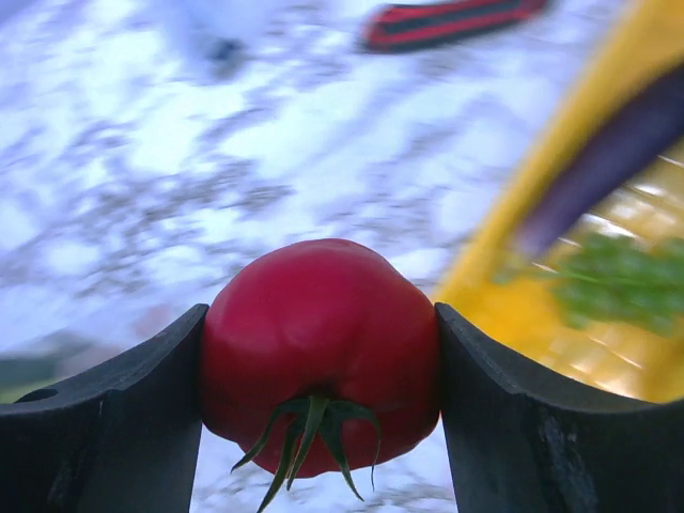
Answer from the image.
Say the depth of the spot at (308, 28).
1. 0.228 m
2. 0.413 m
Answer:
2
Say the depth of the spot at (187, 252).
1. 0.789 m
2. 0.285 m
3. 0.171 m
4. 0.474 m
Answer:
4
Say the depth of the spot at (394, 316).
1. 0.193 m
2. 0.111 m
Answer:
2
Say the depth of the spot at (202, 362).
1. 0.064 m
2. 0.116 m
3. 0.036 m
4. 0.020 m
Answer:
2
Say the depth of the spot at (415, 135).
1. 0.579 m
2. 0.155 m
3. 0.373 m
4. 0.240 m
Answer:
3
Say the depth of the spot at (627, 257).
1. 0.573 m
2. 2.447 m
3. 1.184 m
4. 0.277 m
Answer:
4
